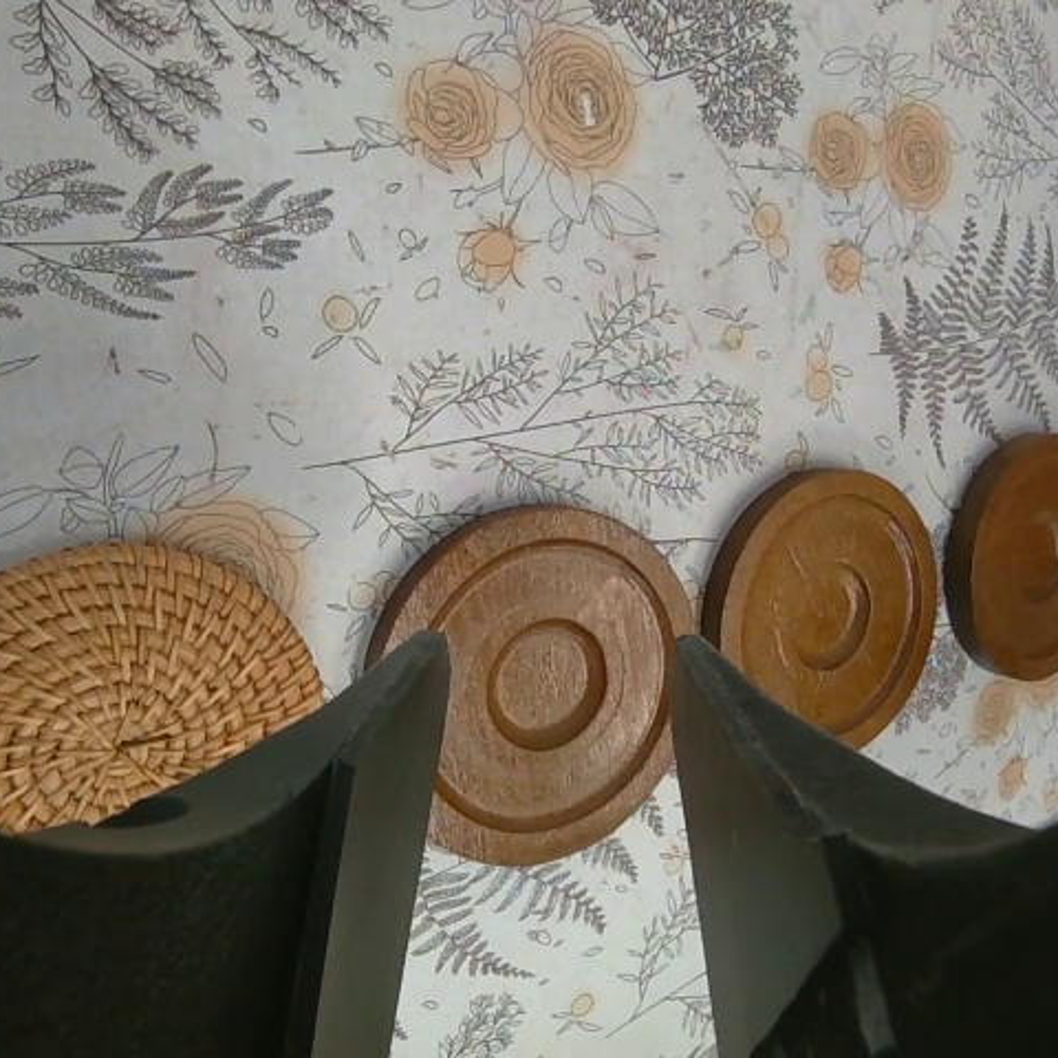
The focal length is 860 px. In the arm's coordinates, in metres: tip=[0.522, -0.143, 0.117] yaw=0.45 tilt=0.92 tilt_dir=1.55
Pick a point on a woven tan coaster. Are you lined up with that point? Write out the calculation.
Woven tan coaster: at (93, 677)
Spot straight below the gripper: (371, 579)
Error right in the image ≈ -0.069 m
Error up in the image ≈ -0.019 m
Image right, in the arm's axes = (cos(yaw), sin(yaw)) = (cos(0.45), sin(0.45)) = (0.900, 0.435)
Image up, in the arm's axes = (-sin(yaw), cos(yaw)) = (-0.435, 0.900)
Move = error right × image right + error up × image up = -0.069 × (0.900, 0.435) + (-0.019) × (-0.435, 0.900) = (-0.054, -0.047) m
Target = tip + move = (0.522, -0.143) + (-0.054, -0.047) = (0.468, -0.190) m
Length of the move = √((-0.054)² + (-0.047)²) = 0.072 m
Lined up (within 0.02 m)? 0.072 ≥ 0.02, so no
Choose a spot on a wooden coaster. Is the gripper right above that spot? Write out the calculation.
Wooden coaster: at (558, 607)
Spot straight below the gripper: (371, 579)
Error right in the image ≈ 0.053 m
Error up in the image ≈ -0.011 m
Image right, in the arm's axes = (cos(yaw), sin(yaw)) = (cos(0.45), sin(0.45)) = (0.900, 0.435)
Image up, in the arm's axes = (-sin(yaw), cos(yaw)) = (-0.435, 0.900)
Move = error right × image right + error up × image up = 0.053 × (0.900, 0.435) + (-0.011) × (-0.435, 0.900) = (0.052, 0.013) m
Target = tip + move = (0.522, -0.143) + (0.052, 0.013) = (0.574, -0.130) m
Length of the move = √(0.052² + 0.013²) = 0.054 m
Lined up (within 0.02 m)? 0.054 ≥ 0.02, so no
